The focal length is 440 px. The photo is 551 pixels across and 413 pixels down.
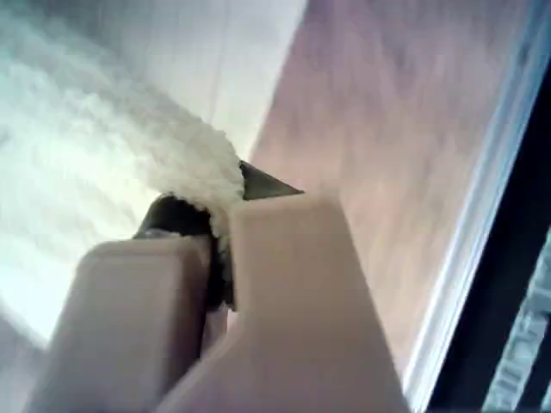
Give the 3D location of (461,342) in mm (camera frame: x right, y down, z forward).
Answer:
(182, 120, 442)

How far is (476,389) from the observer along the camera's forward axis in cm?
43.1

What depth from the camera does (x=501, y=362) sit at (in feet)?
1.374

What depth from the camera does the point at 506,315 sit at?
0.419m

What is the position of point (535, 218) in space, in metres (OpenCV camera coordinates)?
(0.239, -0.007, 0.410)

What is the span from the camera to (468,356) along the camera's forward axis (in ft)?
1.436

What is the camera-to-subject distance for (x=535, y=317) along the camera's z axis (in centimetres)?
40.4

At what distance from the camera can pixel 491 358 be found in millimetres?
425

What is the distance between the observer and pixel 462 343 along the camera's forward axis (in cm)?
44.1

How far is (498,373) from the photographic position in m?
0.420

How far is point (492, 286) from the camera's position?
0.428m

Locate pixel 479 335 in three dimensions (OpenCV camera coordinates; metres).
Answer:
(0.196, 0.111, 0.433)
